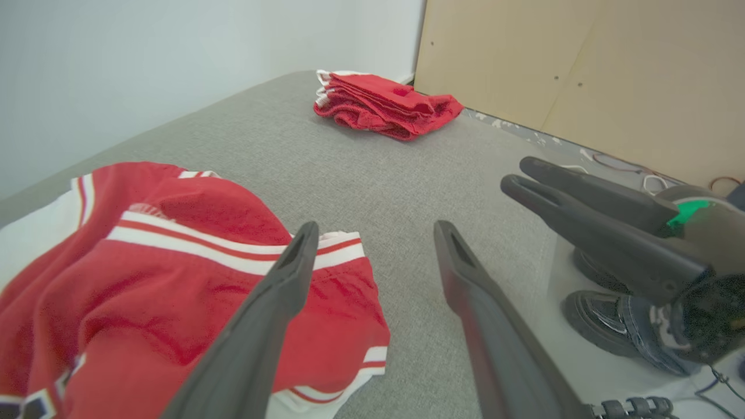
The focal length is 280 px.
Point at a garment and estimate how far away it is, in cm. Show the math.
Location: (368, 102)
Edge pixels: (317, 90), (448, 122)
Apparent span = √((448 − 317)² + (122 − 90)²) = 135 px
Real span ≈ 18.1 cm
Distance = focal length × real span / apparent span = 280 × 18.1 / 135 = 37.5 cm
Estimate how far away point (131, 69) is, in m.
0.425
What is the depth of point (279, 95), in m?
0.431
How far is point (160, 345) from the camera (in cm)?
10.0
